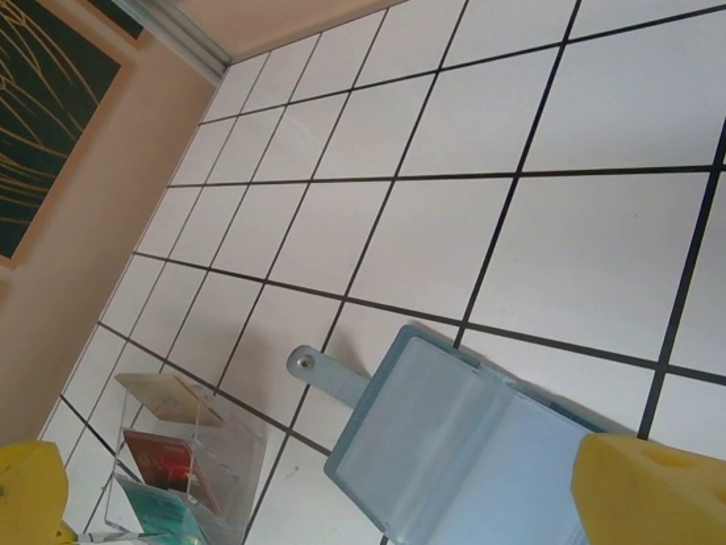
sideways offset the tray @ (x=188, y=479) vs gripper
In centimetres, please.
7.6 centimetres to the left
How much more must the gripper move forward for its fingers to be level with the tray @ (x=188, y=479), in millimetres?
roughly 163 millimetres
